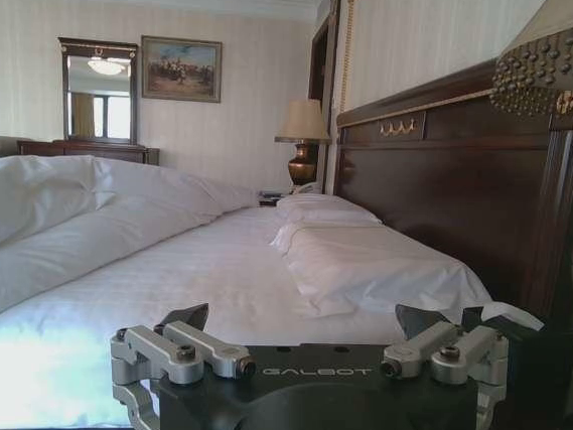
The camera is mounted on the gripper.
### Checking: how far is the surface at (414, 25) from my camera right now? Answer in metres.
Roughly 1.61 m

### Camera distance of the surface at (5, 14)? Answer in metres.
Roughly 3.77 m

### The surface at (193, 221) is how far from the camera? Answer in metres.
Roughly 1.66 m

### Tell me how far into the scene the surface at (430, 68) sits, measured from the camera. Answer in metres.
Roughly 1.45 m

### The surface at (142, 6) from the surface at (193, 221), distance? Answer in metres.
Roughly 3.22 m

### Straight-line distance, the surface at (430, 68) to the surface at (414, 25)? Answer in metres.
Roughly 0.28 m

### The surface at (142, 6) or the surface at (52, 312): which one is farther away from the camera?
The surface at (142, 6)

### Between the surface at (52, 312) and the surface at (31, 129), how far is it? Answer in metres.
Roughly 3.96 m

